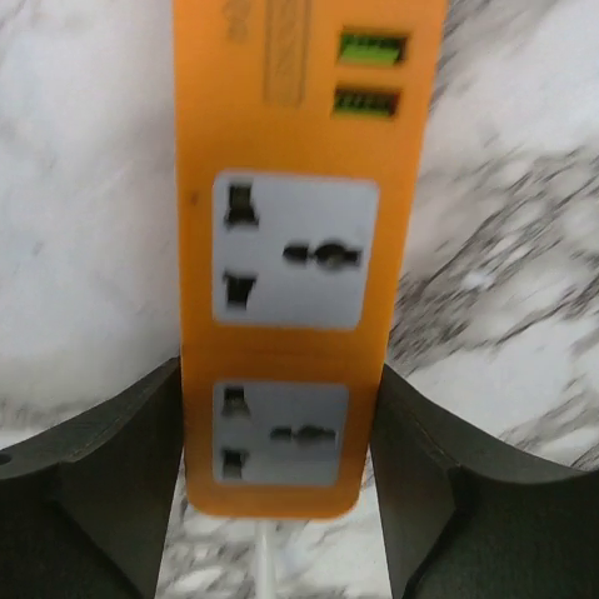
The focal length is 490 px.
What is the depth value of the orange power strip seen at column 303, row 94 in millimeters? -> 87mm
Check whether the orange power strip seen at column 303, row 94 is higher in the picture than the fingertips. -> yes
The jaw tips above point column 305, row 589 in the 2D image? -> yes
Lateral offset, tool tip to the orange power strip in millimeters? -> 8mm right
